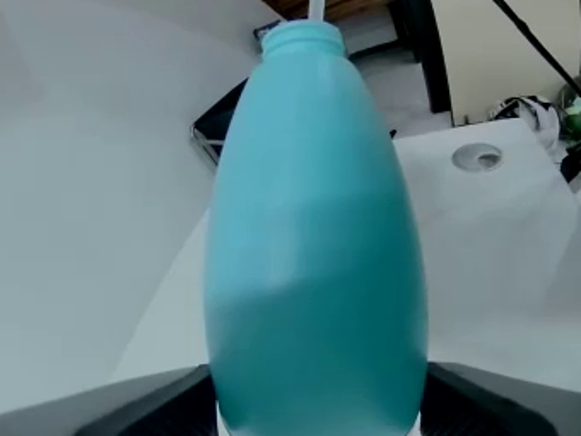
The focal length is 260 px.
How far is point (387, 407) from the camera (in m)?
0.060
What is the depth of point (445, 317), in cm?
20.5
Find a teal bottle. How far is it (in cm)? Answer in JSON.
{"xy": [315, 313], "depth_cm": 5.7}
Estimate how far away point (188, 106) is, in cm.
127.2
